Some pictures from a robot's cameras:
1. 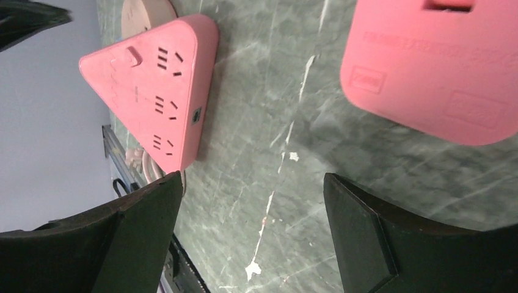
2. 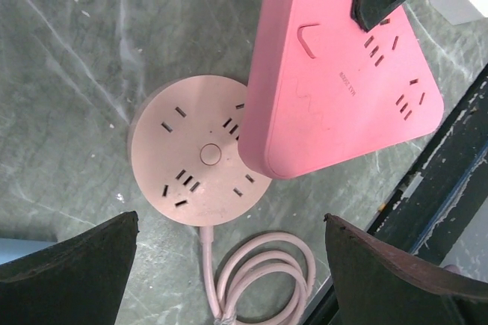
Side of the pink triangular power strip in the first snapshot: left.
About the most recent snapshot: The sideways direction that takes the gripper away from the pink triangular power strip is left.
